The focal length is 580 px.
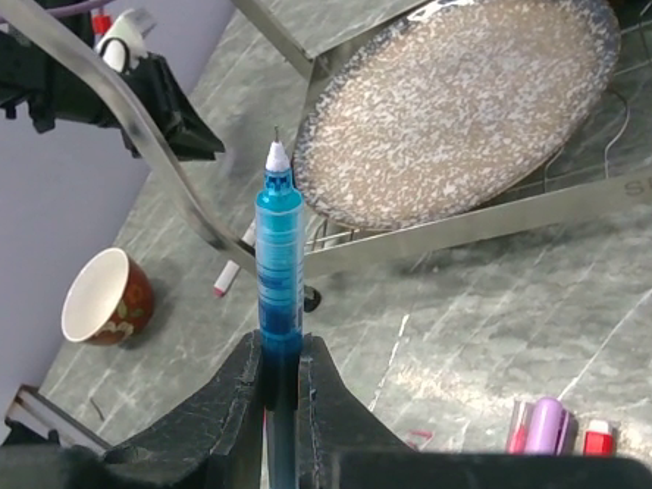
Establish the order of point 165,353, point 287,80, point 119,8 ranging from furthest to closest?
point 119,8 > point 287,80 > point 165,353

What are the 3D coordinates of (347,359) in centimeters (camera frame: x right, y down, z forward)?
(1.7, 9.5, 47.3)

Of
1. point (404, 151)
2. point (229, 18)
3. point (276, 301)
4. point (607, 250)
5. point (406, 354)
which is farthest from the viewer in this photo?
point (229, 18)

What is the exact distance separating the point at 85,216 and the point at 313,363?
767 millimetres

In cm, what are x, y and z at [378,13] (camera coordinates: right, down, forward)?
(5.9, -26.5, 68.2)

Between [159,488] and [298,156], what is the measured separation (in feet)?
1.672

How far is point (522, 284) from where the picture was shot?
416 millimetres

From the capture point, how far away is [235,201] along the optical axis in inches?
26.53

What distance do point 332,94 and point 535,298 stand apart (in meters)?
0.288

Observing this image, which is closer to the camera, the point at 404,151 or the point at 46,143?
the point at 404,151

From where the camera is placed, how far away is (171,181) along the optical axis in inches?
16.42

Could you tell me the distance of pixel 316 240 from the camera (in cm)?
55.1

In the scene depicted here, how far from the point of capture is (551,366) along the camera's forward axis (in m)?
0.375

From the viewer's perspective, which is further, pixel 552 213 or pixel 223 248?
pixel 223 248

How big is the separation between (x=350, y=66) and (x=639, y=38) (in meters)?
0.252

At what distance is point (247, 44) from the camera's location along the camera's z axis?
33.09 inches

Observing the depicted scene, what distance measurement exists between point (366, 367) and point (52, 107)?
1.199ft

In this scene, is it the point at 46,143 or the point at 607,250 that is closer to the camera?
the point at 607,250

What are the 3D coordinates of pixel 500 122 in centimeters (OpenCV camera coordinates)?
(12.9, -9.0, 43.7)

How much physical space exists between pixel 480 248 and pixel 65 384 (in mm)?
547

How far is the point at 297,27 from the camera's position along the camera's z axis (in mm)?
779

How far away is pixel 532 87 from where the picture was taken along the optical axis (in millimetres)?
440

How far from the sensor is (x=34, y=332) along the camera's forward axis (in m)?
0.764
